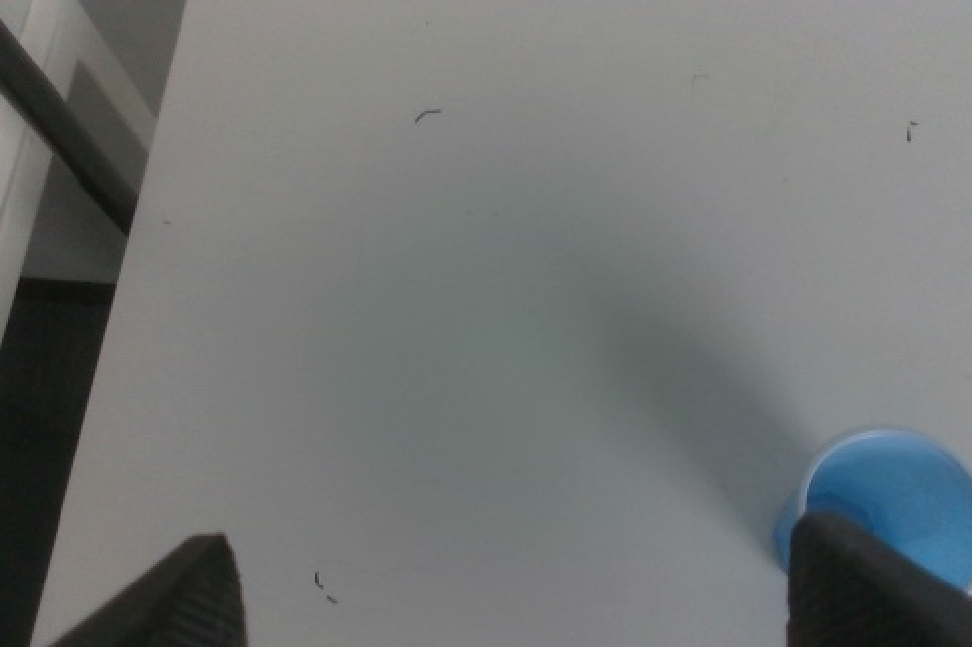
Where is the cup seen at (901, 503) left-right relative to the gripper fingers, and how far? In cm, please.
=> right 15.9
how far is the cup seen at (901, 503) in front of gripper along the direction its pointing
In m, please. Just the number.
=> 0.212
